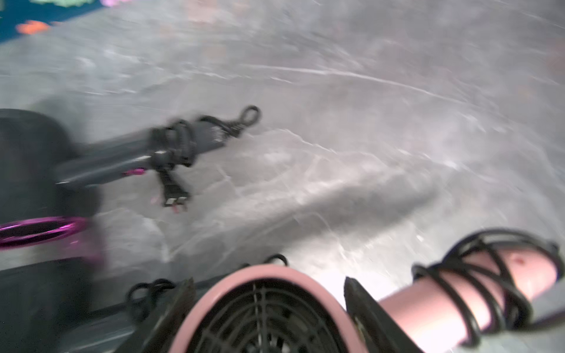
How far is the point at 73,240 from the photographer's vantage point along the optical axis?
0.718ft

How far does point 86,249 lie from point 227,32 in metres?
0.317

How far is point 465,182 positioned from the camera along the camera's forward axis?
255 millimetres

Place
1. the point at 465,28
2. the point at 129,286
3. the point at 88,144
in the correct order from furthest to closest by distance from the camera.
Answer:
the point at 465,28 > the point at 88,144 > the point at 129,286

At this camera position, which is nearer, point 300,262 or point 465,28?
point 300,262

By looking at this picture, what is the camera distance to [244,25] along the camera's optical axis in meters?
0.297

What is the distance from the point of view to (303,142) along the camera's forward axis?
0.845 ft

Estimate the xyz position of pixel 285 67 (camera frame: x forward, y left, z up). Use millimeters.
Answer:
(283, -17, 149)

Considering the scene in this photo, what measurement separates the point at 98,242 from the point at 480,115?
1.688 ft

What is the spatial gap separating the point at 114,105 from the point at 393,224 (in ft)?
1.249

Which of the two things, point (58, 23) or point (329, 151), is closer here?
point (329, 151)

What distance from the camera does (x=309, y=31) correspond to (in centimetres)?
30.0

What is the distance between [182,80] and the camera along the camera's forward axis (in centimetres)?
27.0

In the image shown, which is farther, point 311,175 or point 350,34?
point 350,34

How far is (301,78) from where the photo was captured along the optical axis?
280mm

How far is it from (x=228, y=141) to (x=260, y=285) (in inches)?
7.88

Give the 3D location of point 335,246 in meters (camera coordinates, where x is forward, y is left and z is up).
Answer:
(0.230, -0.073, -0.075)

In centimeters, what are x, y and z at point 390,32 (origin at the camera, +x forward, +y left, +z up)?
(30.6, -18.4, 21.2)

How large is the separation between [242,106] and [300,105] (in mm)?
79

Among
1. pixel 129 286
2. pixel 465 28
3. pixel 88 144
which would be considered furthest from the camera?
pixel 465 28

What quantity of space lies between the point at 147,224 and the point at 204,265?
80 millimetres

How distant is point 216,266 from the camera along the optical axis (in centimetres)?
21.9

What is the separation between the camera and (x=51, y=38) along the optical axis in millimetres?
278
